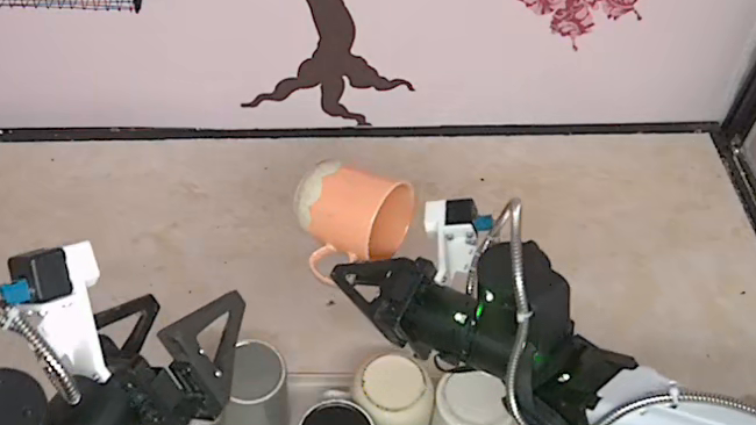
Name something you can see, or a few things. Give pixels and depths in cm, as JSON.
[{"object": "cream mug", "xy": [398, 387], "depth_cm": 87.5}]
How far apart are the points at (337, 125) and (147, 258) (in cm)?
36.2
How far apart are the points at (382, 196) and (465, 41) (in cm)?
48.8
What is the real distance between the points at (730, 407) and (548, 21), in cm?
73.0
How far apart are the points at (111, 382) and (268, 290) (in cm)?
53.0
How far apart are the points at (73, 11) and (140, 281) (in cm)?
35.3
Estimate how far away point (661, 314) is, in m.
1.036
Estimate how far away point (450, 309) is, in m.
0.726
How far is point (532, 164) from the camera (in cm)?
120.6
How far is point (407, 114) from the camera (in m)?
1.254
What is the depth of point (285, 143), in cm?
123.5
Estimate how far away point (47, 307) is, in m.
0.526
